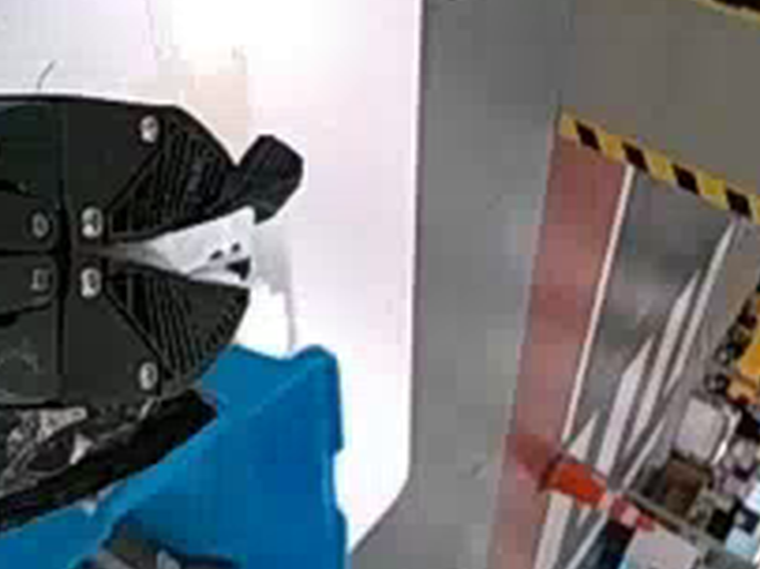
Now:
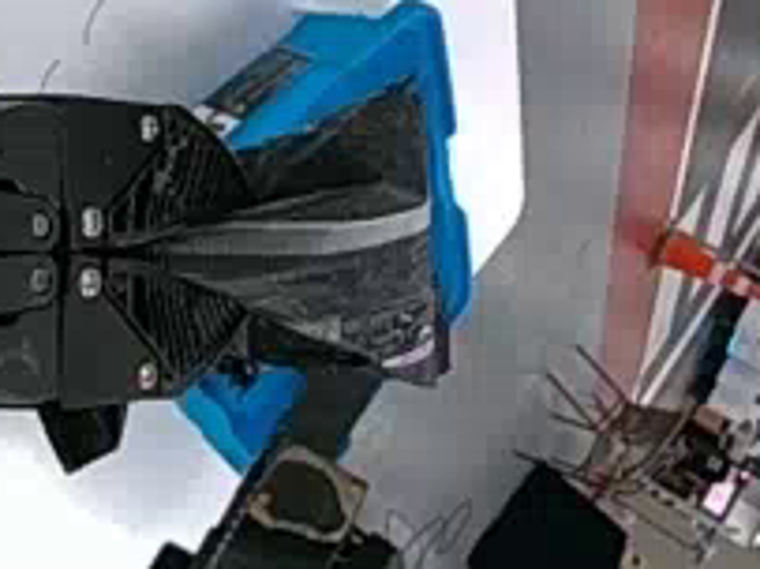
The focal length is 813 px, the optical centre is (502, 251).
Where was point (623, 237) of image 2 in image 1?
[514, 460]
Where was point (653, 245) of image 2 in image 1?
[543, 469]
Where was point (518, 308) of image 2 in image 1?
[404, 533]
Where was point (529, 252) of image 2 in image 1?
[418, 475]
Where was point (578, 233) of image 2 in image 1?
[469, 456]
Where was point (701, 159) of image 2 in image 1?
[594, 385]
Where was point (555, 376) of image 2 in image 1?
out of view
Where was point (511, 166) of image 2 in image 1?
[397, 449]
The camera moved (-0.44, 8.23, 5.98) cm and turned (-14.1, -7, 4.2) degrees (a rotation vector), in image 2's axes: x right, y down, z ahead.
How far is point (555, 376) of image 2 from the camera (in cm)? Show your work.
Same point in image 1: out of view, so can't triangulate
Estimated depth ≈ 448.6 cm
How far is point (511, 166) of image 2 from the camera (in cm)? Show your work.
Same point in image 1: (397, 449)
Lens distortion: small
With the camera's turn undone = (397, 449) rotated by (14.1, 7, -4.2) degrees = (506, 248)
Parallax in y = 248 − 166 = 82 px
Pixels from centre = 248 − 251 = -3 px
Depth = (focal length × move down − pixels from centre × move ahead) ÷ parallax = (813 × 8.23 − (-3) × 5.98) ÷ 82 = (6690.99 − (-17.94)) ÷ 82 = 6708.93 ÷ 82 = 81.8 cm
